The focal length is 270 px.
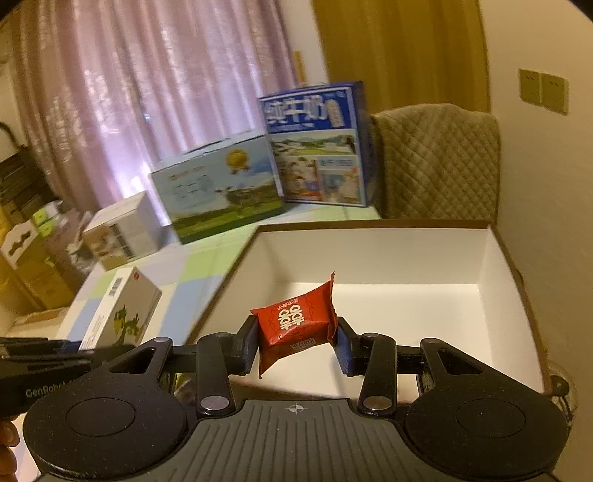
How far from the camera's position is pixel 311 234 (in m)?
0.397

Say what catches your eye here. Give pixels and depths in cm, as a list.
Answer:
- big open box (493,260): 29.8 cm
- red candy packet (295,323): 12.8 cm

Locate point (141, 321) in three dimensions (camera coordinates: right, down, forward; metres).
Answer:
(-0.130, 0.055, 0.204)

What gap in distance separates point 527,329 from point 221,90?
1563 millimetres

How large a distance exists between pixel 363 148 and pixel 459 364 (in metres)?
0.545

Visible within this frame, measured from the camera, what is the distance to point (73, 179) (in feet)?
4.521

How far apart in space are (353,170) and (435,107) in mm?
318

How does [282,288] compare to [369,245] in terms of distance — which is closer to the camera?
[369,245]

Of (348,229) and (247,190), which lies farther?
(247,190)

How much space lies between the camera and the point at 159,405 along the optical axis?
0.170 feet

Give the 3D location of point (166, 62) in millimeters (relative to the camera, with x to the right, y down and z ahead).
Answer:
(-692, -1042, 1101)

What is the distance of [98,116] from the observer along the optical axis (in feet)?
3.896

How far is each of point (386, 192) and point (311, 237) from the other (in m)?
0.382

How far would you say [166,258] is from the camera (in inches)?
24.67

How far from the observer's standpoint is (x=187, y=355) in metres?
0.084

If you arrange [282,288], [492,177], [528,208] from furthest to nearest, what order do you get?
[492,177]
[528,208]
[282,288]

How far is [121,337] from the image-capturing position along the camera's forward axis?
178 mm

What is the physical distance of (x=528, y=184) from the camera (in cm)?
55.1
